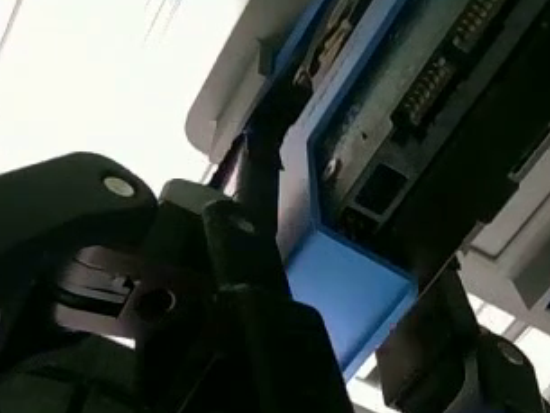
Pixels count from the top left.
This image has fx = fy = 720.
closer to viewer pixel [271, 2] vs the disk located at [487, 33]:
the disk located at [487, 33]
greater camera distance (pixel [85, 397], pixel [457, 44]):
pixel [85, 397]
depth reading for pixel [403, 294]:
119 mm
